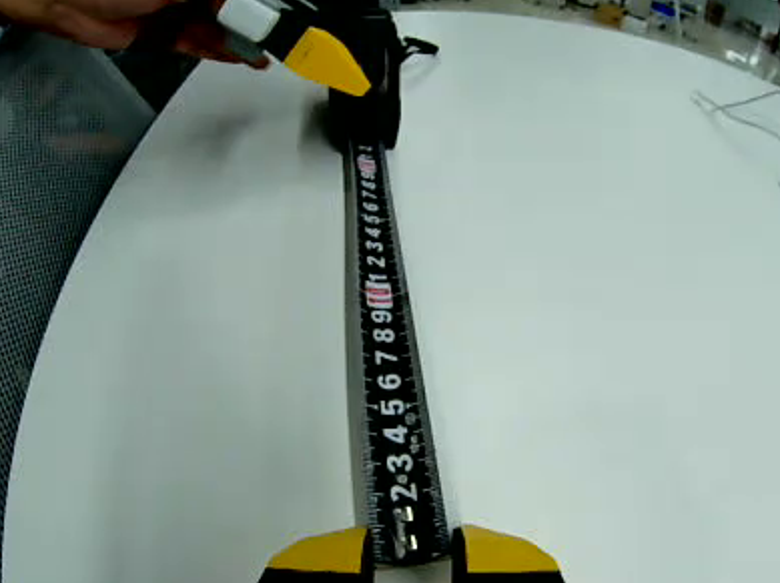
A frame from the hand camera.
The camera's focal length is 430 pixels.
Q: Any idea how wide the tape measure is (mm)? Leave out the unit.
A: 25
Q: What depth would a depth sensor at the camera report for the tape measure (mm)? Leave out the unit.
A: 137
